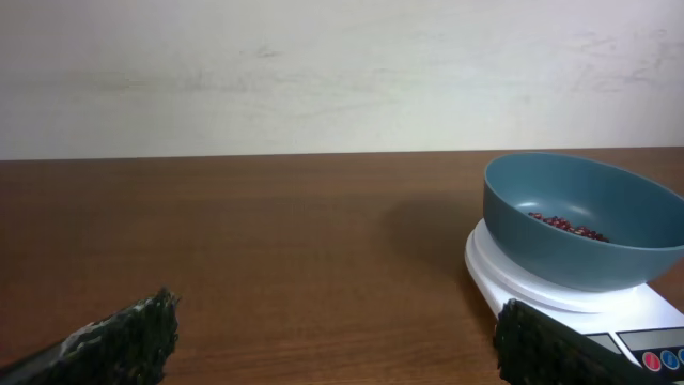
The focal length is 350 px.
How far must the end effector travel sideways and vertically to aim directly at the scale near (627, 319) in centimeters?
=> 23.9 cm to the right / 14.8 cm down
How far must you still advance to be level with the blue bowl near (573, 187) in centimeters?
=> roughly 27.1 cm
Approach-axis distance from fingertips to the scale, please. Report lengths in centimeters.
=> roughly 14.1 cm
is the gripper right of the blue bowl
Reply YES or NO.
=> NO
